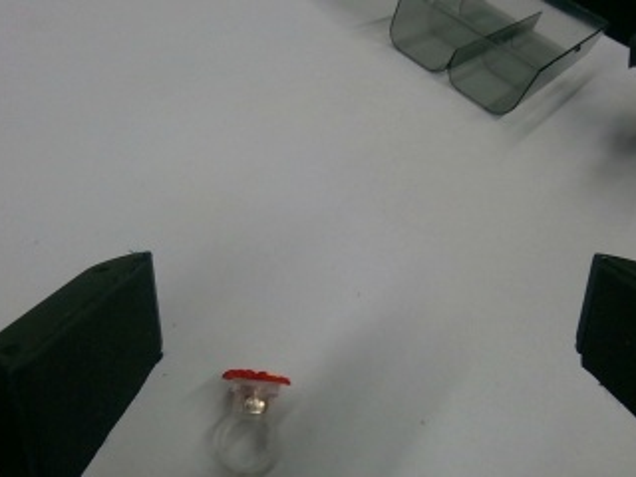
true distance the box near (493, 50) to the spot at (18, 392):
33.3 centimetres
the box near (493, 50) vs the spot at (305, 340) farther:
the box near (493, 50)
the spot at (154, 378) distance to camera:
16.4 centimetres
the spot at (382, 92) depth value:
31.5 centimetres
